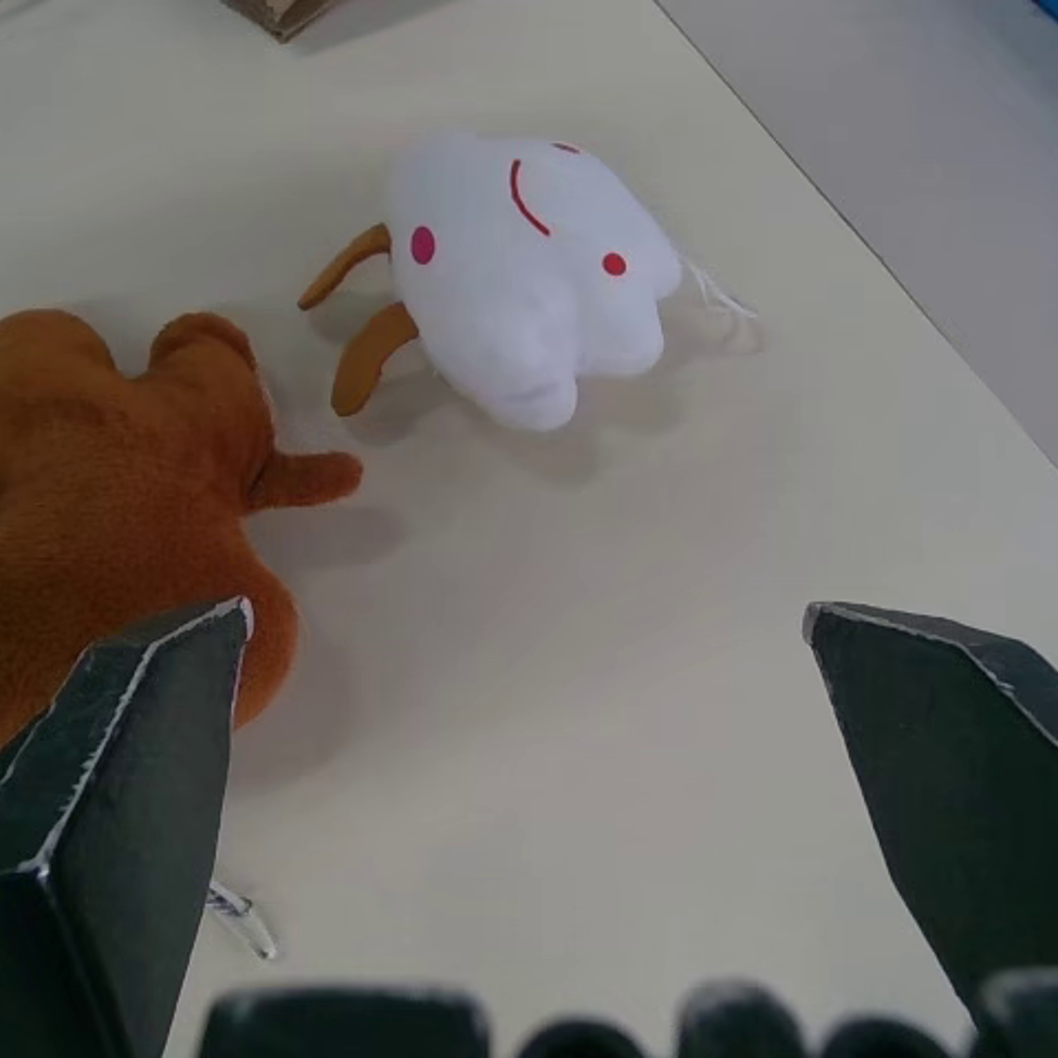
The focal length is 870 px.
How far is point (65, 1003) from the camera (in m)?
0.061
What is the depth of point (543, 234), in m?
0.210
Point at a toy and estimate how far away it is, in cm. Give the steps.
Pixel: (532, 265)
Endpoints: (482, 407), (502, 139)
Apparent span = √((502 − 482)² + (407 − 139)²) = 269 px
True span ≈ 6.9 cm
Distance = focal length × true span / apparent span = 870 × 6.9 / 269 = 22.3 cm
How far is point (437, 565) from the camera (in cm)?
22.0
